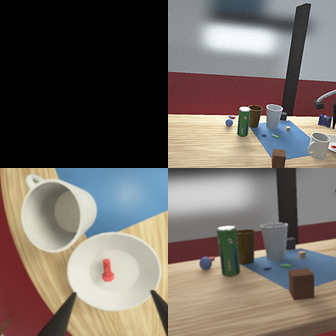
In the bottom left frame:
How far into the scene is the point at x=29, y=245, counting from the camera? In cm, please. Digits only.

23.7

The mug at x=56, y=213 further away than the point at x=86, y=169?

yes

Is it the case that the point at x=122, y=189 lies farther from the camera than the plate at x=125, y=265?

no

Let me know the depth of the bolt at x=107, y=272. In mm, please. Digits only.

195

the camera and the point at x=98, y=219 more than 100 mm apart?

yes

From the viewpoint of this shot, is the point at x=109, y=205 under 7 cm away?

no

